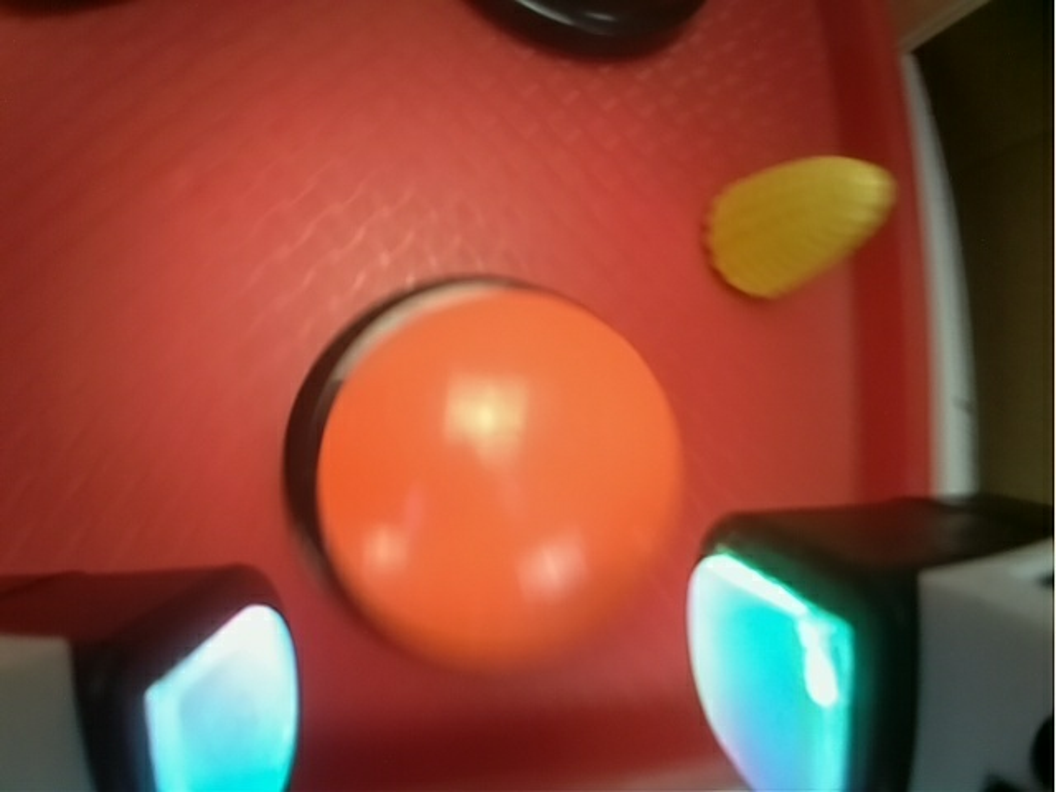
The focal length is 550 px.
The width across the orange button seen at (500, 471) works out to 0.069 meters.
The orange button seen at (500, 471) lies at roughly 0.100 meters from the camera.
